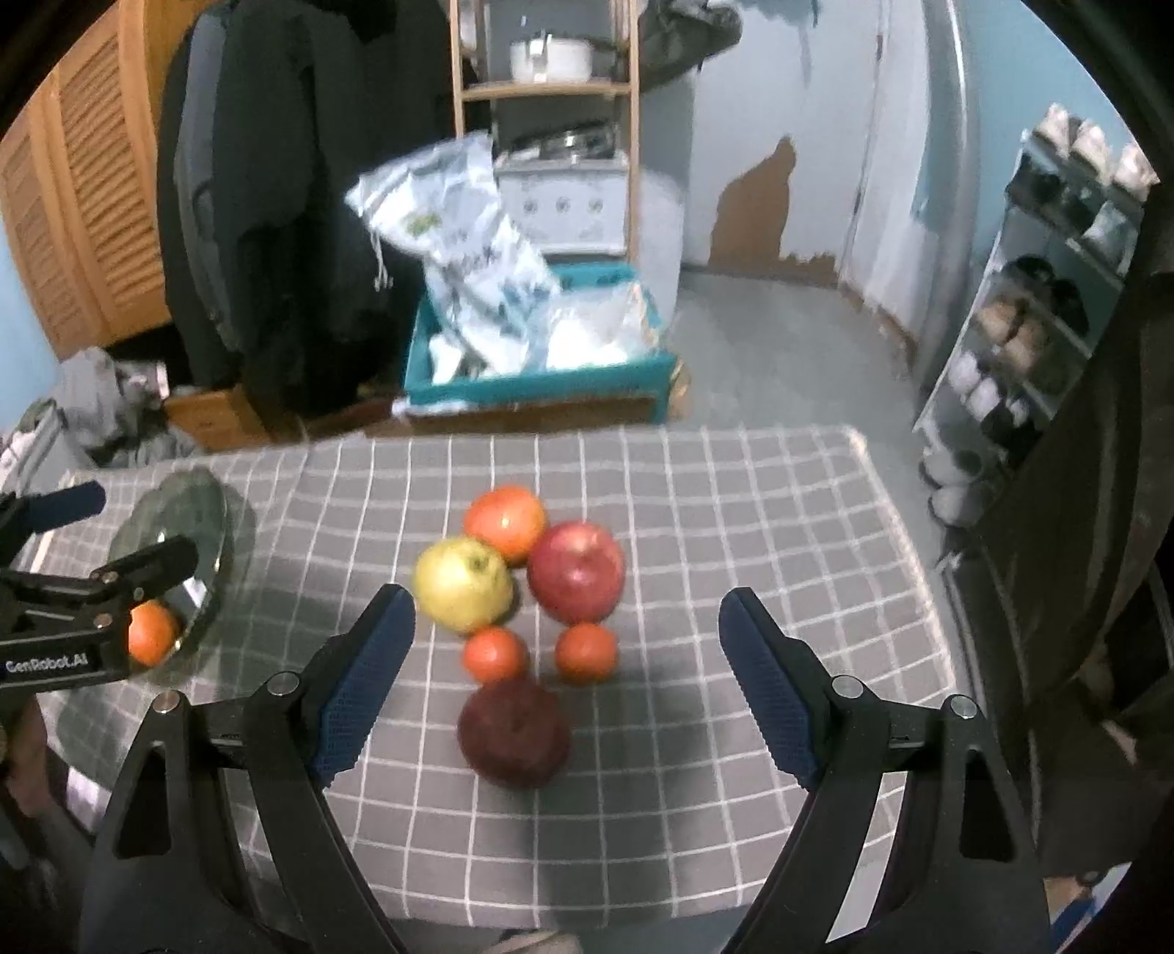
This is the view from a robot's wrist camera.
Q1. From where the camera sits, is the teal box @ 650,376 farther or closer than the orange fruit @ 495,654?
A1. Farther.

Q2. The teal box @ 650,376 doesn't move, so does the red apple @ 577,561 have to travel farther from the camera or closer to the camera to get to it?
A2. Farther.

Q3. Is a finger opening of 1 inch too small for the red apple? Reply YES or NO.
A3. YES.

